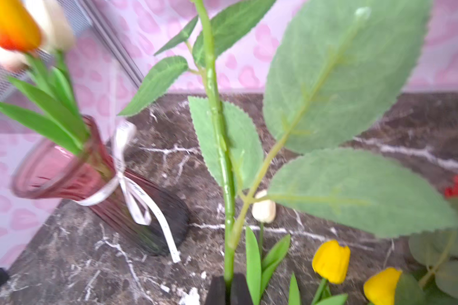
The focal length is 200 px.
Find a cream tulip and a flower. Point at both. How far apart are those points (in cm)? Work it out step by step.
Cream tulip: pixel (57, 24), depth ≈ 17.7 cm
Flower: pixel (330, 264), depth ≈ 23.7 cm
Gap across the image ≈ 35.6 cm
Depth gap = 23.7 - 17.7 = 6.0 cm
Total distance = √(gap across the image² + depth gap²) = √(35.6² + 6.0²) = 36.1 cm
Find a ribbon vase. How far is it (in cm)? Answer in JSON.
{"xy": [91, 178], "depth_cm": 21.1}
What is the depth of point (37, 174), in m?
0.21
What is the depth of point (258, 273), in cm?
26.1
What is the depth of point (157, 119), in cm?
58.0
